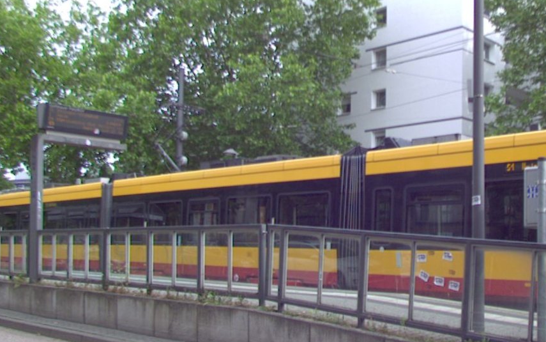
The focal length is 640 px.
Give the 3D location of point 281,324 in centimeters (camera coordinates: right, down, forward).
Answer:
(10, 160, 679)

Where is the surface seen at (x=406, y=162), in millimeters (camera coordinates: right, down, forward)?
(2761, -192, 12997)

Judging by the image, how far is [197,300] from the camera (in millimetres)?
8305

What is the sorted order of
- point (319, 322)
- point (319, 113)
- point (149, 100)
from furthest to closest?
point (319, 113) → point (149, 100) → point (319, 322)

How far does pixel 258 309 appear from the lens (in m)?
7.20

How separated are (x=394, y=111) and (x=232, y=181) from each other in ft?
89.4

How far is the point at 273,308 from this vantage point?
7.14 meters

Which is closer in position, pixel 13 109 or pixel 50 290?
pixel 50 290

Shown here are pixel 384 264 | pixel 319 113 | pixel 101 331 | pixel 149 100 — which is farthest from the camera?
pixel 319 113

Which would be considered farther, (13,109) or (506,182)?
(13,109)

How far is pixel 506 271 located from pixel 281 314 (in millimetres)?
5833

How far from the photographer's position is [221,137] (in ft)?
133

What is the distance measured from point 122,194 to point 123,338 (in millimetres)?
13286

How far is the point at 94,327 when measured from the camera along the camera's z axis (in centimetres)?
993

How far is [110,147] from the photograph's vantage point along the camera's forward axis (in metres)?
13.0

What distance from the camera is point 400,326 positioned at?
6.04 m

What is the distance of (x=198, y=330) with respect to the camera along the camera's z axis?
7880 millimetres

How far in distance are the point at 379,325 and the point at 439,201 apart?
31.7ft

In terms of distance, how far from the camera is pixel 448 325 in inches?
243

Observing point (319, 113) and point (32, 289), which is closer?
point (32, 289)

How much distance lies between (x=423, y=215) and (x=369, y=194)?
7.33 ft

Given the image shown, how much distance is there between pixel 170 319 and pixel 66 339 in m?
1.93

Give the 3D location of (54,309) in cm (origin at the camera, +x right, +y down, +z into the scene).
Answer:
(-356, 222, 1087)
